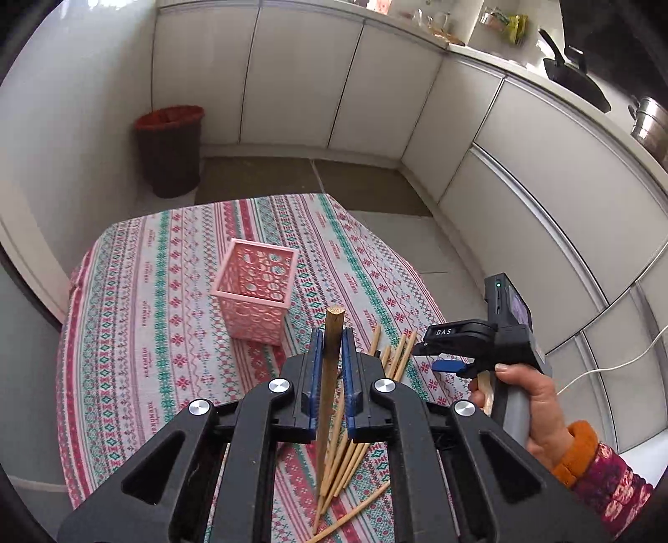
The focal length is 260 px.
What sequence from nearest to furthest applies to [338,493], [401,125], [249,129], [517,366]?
[517,366] → [338,493] → [249,129] → [401,125]

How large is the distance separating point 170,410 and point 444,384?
1.172 feet

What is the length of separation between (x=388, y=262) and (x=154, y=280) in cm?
38.9

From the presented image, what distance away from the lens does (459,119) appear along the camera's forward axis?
0.803 metres

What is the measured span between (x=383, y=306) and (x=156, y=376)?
331 millimetres

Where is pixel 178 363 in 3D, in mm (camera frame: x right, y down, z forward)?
(-187, 108, 255)

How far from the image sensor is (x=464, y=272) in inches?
35.86

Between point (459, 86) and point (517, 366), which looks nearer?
point (517, 366)

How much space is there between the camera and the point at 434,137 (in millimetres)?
965

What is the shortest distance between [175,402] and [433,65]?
4.498ft

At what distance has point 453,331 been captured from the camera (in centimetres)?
23.1

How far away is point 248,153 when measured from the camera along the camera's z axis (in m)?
1.023

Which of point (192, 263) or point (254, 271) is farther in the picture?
point (192, 263)

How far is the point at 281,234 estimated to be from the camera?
1.376ft

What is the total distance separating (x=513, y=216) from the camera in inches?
25.93

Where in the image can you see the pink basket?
[254,293]

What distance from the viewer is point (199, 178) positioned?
2.855 ft

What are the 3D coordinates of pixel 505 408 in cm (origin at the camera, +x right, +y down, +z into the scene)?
(14.1, 11.1, 15.5)
